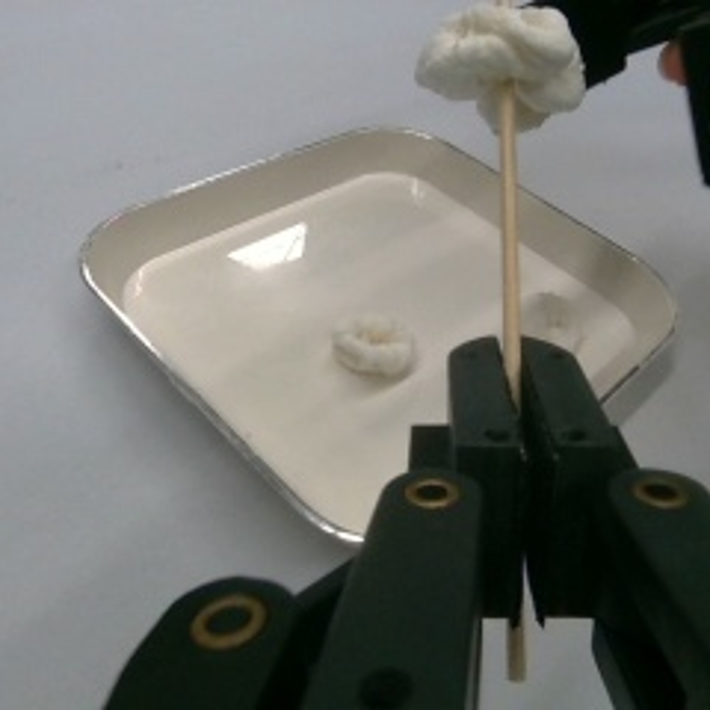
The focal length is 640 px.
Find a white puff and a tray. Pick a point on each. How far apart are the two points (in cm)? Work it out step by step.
White puff: pixel (374, 344), depth ≈ 18.8 cm
Tray: pixel (344, 229), depth ≈ 24.3 cm
Offset in the image plane ≈ 4.8 cm
Depth offset = 24.3 − 18.8 = 5.5 cm
Straight-line distance = √(offset in the image plane² + depth offset²) = √(4.8² + 5.5²) = 7.3 cm
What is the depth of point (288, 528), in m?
0.159
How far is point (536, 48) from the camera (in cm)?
13.4
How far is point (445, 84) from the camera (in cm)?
14.7
